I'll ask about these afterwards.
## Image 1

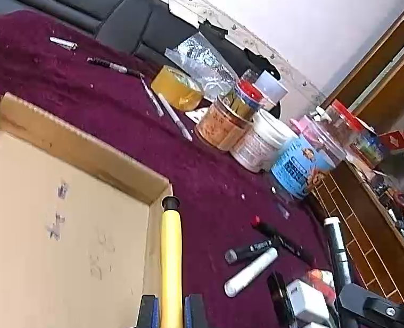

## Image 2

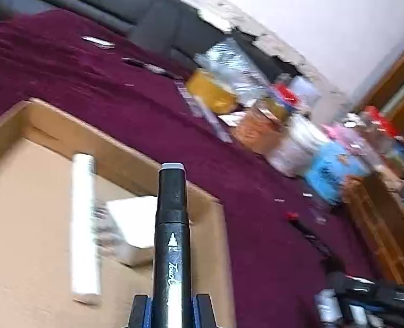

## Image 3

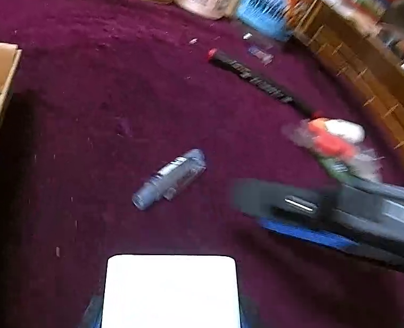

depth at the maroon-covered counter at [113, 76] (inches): 10
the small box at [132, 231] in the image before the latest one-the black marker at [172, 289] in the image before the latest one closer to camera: black marker
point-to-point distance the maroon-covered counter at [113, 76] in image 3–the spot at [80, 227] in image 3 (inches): 6
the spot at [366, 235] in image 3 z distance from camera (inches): 4
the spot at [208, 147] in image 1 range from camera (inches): 24
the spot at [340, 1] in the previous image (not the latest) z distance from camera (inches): 64
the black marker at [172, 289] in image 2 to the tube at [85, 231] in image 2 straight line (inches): 5
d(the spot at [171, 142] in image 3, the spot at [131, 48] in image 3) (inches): 5
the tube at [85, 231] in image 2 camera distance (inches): 9
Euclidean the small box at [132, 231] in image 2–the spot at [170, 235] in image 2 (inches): 5
